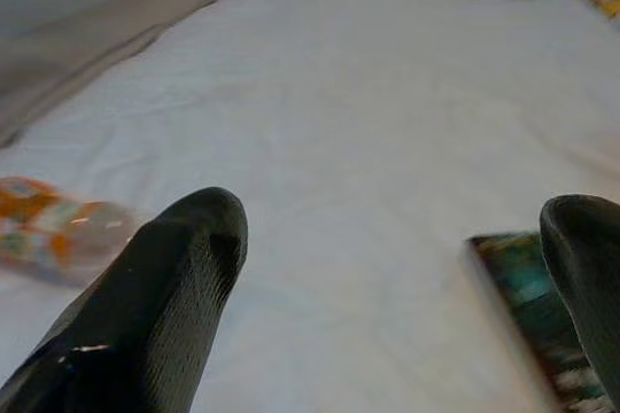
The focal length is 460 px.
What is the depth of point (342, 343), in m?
0.280
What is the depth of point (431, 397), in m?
0.257
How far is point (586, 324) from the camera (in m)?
0.085
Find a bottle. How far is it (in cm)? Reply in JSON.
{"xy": [55, 224], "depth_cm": 30.5}
